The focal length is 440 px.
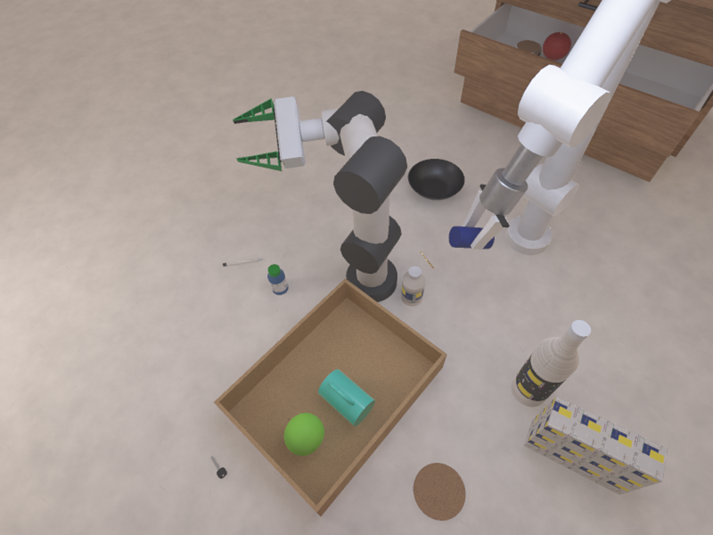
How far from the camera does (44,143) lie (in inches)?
59.69

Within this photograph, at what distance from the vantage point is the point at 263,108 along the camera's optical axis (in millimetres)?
1001

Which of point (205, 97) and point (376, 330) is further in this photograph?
point (205, 97)

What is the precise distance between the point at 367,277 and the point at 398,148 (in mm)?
351

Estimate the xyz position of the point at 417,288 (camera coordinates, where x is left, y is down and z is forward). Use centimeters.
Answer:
(-14.4, 4.9, 103.0)

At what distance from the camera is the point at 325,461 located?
2.941 ft

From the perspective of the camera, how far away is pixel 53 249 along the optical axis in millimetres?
1246

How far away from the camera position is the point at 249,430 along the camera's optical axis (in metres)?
0.938

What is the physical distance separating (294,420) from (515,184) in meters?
0.614

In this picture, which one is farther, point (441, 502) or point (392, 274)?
point (392, 274)

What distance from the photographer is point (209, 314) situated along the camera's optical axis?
1.106 m

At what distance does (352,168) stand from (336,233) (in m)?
0.474

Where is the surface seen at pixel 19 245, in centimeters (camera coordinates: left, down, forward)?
(97.0, -6.3, 125.8)

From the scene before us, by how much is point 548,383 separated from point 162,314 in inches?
35.72

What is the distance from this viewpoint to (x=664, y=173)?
4.340 feet

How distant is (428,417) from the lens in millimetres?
941
